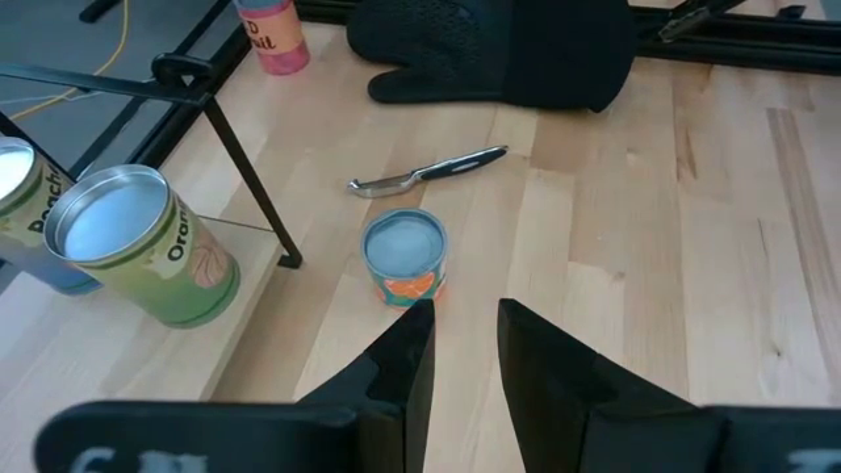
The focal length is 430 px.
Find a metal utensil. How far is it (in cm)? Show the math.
Pixel: (389, 185)
Edges: (352, 192), (497, 158)
Size in the image = √((497 - 352)² + (192 - 158)²) = 149 px
Physical size ≈ 14.6 cm
Distance from the camera = focal length × physical size / size in the image = 430 × 14.6 / 149 = 42.1 cm
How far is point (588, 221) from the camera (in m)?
0.39
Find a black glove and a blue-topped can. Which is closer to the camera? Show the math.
Black glove: at (532, 53), depth ≈ 46.8 cm
Blue-topped can: at (404, 237), depth ≈ 32.9 cm
Depths: 32.9 < 46.8
Closer: blue-topped can
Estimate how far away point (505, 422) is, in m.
0.30
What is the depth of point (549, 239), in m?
0.38
